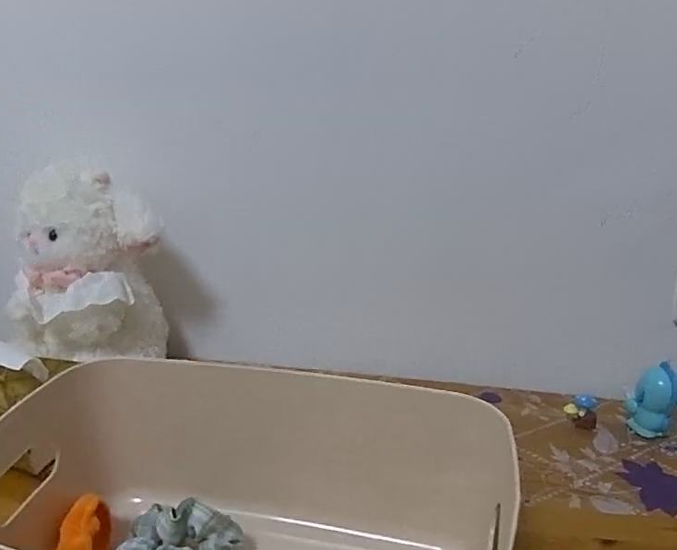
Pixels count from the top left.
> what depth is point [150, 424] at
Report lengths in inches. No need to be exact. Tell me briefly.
In this image, the depth of point [150, 424] is roughly 18 in.
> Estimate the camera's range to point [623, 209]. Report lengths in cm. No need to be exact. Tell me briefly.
Point [623, 209] sits 60 cm from the camera.
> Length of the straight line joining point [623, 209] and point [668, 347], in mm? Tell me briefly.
Taking depth into account, point [623, 209] and point [668, 347] are 147 mm apart.
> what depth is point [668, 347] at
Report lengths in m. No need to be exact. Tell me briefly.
Point [668, 347] has a depth from the camera of 0.63 m.
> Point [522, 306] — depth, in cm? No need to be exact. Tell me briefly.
The depth of point [522, 306] is 65 cm.
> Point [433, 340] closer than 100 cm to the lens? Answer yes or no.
yes
